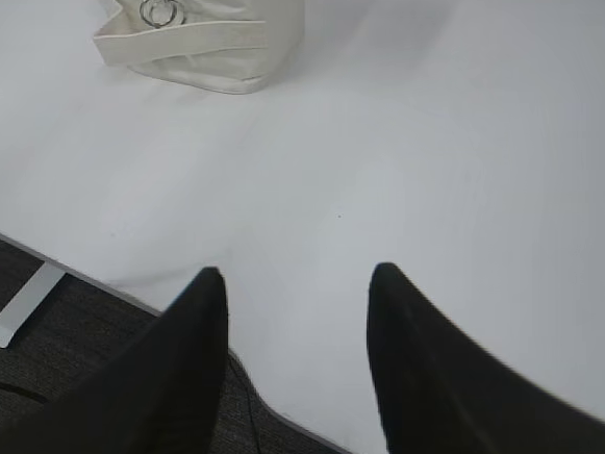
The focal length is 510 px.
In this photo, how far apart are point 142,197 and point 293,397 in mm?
202

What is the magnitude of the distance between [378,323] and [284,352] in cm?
23.8

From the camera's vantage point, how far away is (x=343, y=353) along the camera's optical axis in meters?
0.333

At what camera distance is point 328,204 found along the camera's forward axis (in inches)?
15.67

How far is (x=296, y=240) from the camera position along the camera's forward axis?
38.2 cm

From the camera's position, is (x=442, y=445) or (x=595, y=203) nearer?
(x=442, y=445)

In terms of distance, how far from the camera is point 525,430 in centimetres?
6.2

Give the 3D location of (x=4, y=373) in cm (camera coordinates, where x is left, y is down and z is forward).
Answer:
(63.0, 30.9, 111.0)

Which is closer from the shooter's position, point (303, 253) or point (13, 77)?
point (303, 253)

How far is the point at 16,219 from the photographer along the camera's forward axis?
0.412 m

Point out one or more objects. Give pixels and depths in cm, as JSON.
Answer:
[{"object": "white table leg", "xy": [16, 314], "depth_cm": 115.6}]

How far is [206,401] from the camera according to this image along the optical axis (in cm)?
10.0

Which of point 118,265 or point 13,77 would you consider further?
point 13,77

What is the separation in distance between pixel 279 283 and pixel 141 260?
0.106 meters

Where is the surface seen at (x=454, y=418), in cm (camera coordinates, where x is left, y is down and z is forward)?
(-1.9, 2.4, 6.6)

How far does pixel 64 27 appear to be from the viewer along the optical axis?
55.5 cm

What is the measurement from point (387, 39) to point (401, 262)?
10.16 inches

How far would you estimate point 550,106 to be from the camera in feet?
1.443
